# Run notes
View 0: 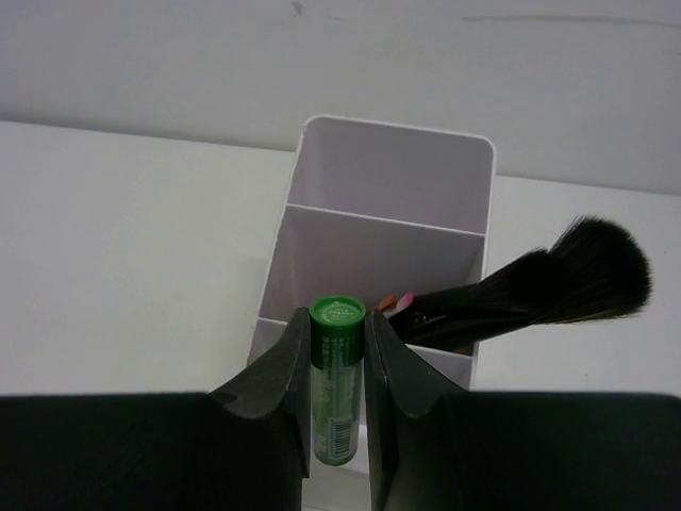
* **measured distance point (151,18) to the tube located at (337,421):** 37.6 centimeters
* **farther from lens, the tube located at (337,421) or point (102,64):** point (102,64)
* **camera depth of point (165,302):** 29.3 centimeters
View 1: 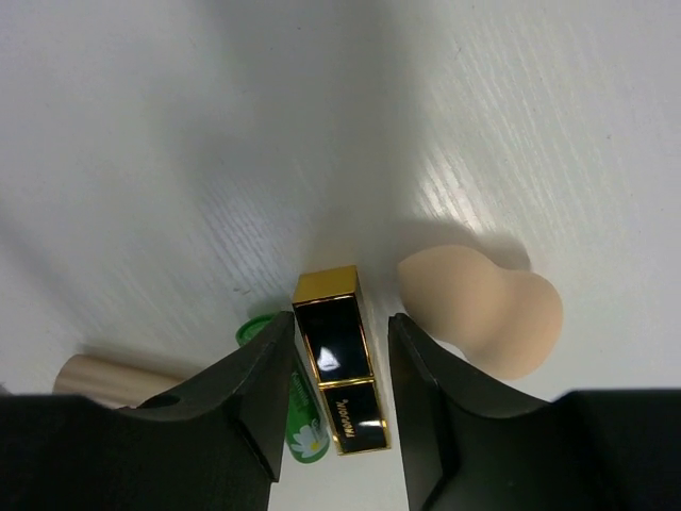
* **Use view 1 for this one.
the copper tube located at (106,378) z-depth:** 17.3 centimeters
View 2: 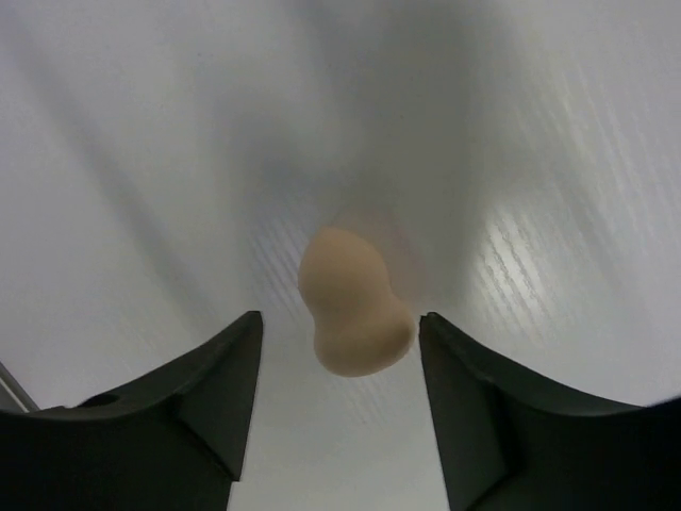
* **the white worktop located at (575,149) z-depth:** 14.6 centimeters
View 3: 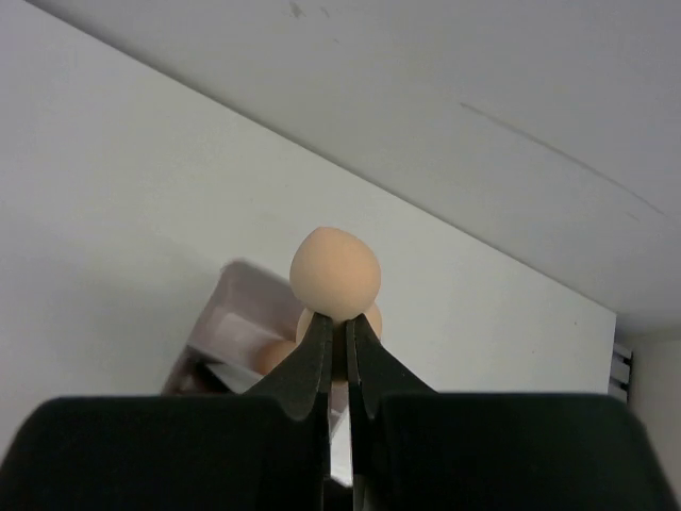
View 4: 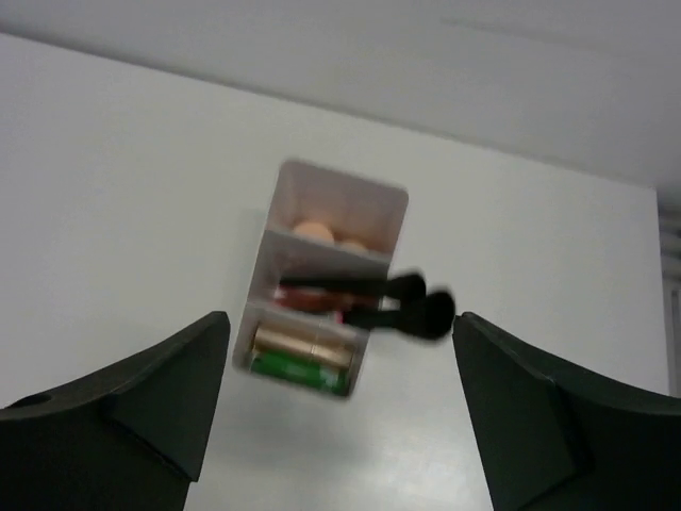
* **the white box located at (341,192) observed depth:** 31.1 centimeters
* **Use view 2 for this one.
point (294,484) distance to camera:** 22.3 centimeters
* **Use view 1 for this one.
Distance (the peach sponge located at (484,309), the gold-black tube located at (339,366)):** 5.4 centimeters
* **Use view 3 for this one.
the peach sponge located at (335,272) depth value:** 12.9 centimeters
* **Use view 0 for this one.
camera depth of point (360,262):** 21.4 centimeters
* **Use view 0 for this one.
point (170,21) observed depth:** 35.4 centimeters
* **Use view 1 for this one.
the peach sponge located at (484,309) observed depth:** 13.2 centimeters
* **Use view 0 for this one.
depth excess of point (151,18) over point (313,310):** 22.1 centimeters
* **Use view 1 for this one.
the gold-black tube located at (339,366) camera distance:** 14.9 centimeters
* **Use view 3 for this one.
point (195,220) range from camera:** 35.1 centimeters
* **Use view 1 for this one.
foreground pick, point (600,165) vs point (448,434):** point (448,434)
